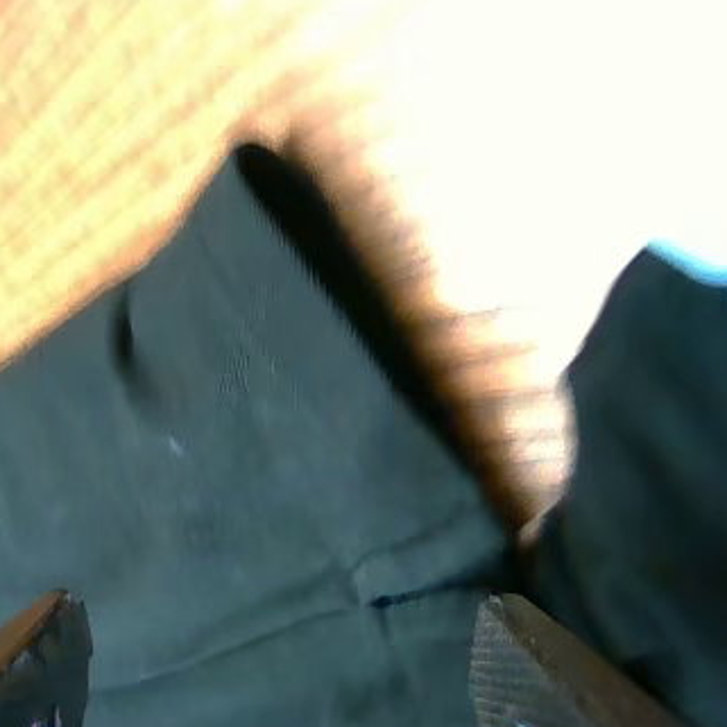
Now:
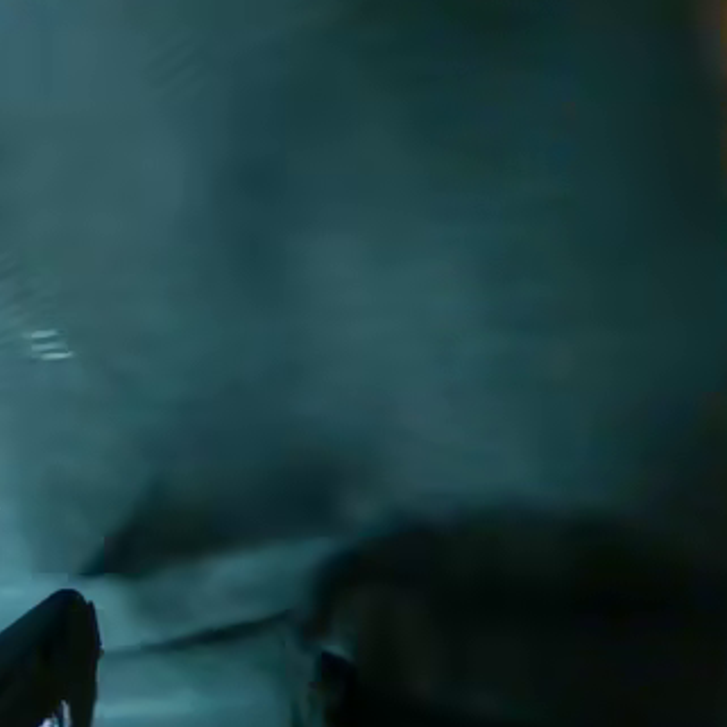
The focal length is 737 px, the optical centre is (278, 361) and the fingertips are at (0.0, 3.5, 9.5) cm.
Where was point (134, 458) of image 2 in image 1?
[212, 499]
